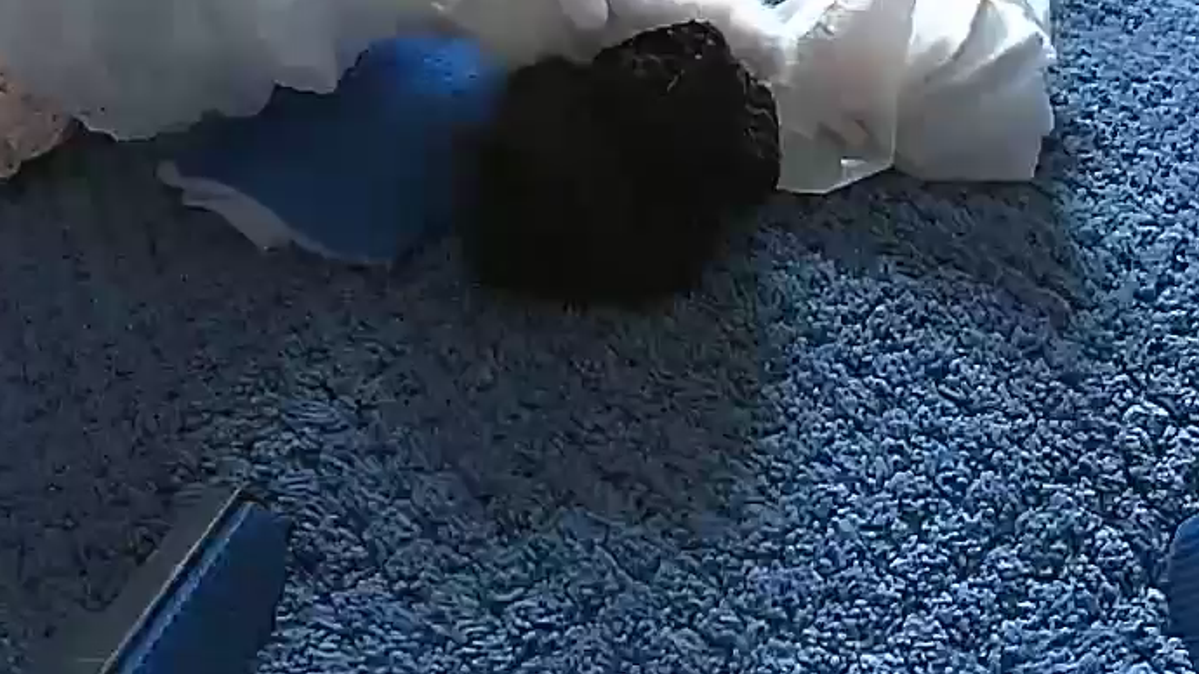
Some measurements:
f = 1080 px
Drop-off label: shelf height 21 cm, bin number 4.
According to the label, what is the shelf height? 21 cm
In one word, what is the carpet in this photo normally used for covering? Floors
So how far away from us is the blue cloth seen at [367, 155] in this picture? 15.8cm
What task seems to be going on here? A gripper seems to be approaching items on the floor, perhaps to pick one up.
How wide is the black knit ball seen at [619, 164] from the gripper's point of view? 4.6cm
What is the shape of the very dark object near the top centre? It is a rounded, slightly lumpy shape.
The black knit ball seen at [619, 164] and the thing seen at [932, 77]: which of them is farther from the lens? the thing seen at [932, 77]
